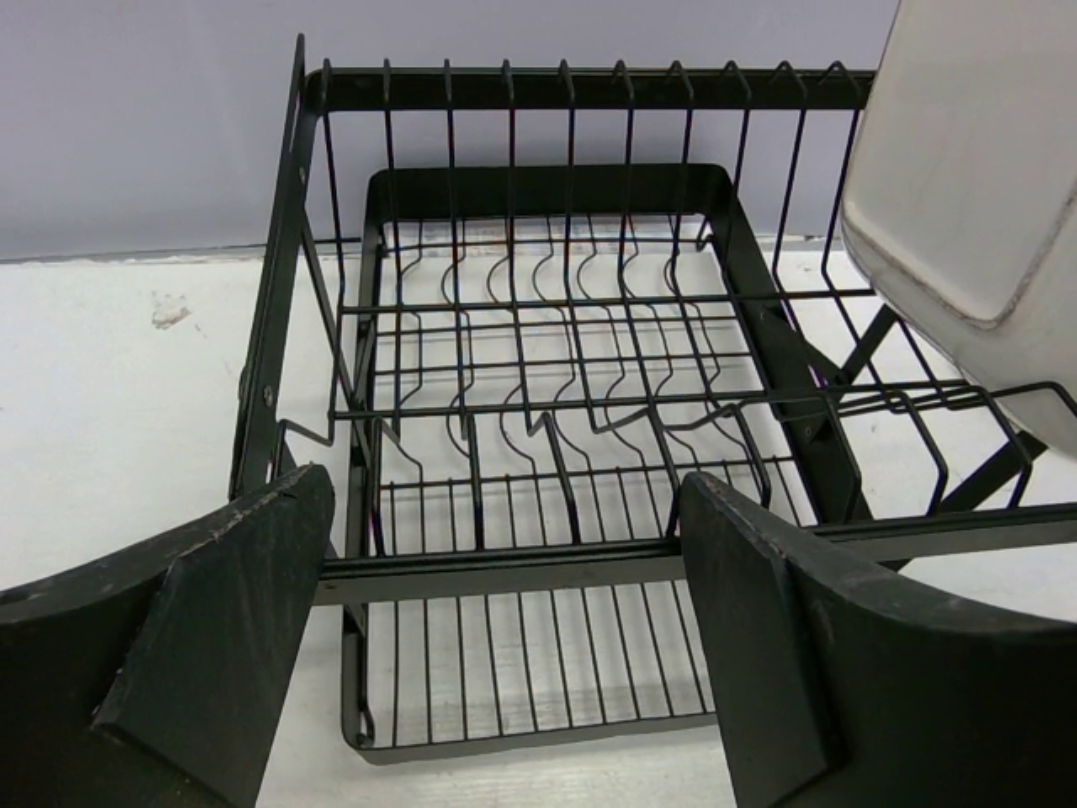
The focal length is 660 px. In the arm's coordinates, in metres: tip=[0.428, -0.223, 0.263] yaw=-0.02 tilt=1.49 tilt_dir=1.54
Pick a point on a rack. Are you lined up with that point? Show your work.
Rack: at (584, 335)
Where the gripper would land, going straight down: (470, 705)
Gap right in the image ≈ 0.071 m
Gap up in the image ≈ 0.252 m
Image right, in the arm's axes = (cos(yaw), sin(yaw)) = (cos(-0.02), sin(-0.02)) = (1.000, -0.020)
Image up, in the arm's axes = (-sin(yaw), cos(yaw)) = (0.020, 1.000)
Move = gap right · image right + gap up · image up = 0.071 · (1.000, -0.020) + 0.252 · (0.020, 1.000) = (0.076, 0.251) m
Goal = tip + move = (0.428, -0.223) + (0.076, 0.251) = (0.504, 0.028) m
Distance to move = √(0.076² + 0.251²) = 0.262 m
Lined up (within 0.02 m)? 0.262 ≥ 0.02, so no
